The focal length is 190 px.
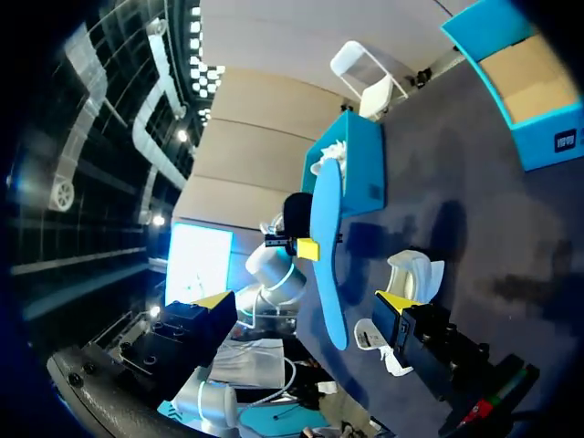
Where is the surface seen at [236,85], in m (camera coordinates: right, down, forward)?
(-0.936, -1.908, 2.008)

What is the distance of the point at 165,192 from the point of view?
16.311 feet

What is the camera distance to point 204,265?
1.680m

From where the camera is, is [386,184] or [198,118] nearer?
[386,184]

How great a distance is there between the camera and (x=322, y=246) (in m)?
0.232

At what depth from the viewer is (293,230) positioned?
338 mm

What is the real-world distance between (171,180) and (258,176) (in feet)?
14.376

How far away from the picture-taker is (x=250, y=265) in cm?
48.1

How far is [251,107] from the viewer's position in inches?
85.25

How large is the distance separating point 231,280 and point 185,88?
5644mm

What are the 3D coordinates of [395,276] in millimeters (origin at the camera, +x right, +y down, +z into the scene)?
(185, 106, 354)

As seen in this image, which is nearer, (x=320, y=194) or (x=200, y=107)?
(x=320, y=194)

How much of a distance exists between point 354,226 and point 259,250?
343mm

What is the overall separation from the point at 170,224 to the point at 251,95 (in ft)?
16.418

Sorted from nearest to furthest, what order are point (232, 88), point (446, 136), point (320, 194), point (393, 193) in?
point (320, 194) < point (446, 136) < point (393, 193) < point (232, 88)

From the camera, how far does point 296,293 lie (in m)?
0.514

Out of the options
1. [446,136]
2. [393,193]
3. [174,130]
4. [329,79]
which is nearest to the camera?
[446,136]

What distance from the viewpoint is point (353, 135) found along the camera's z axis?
512mm

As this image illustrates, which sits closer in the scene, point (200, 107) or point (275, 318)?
point (275, 318)

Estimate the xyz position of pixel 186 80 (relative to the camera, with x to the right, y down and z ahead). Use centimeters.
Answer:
(-332.0, -403.0, 346.7)

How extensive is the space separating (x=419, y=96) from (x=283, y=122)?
89.88 inches

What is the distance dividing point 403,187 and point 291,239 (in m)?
0.342

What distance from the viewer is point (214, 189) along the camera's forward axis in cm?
208.6
